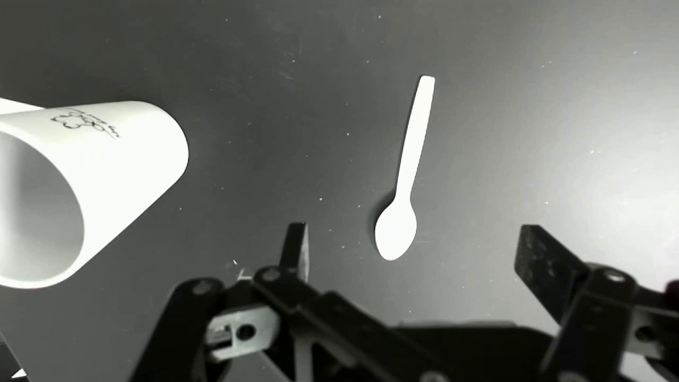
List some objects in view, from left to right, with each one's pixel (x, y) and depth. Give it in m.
white cup: [72, 179], 0.175 m
white plastic spoon: [395, 227], 0.309 m

